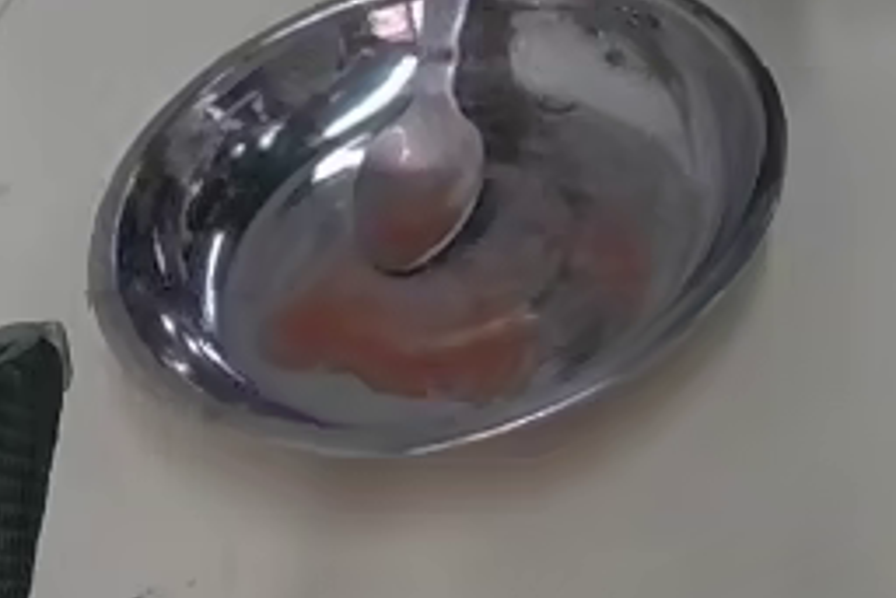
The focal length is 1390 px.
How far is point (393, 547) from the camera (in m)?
0.24
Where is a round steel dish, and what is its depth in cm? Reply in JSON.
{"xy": [624, 110], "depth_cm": 29.7}
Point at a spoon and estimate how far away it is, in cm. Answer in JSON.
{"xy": [414, 190], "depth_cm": 30.2}
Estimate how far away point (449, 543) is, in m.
0.24
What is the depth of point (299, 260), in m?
0.30
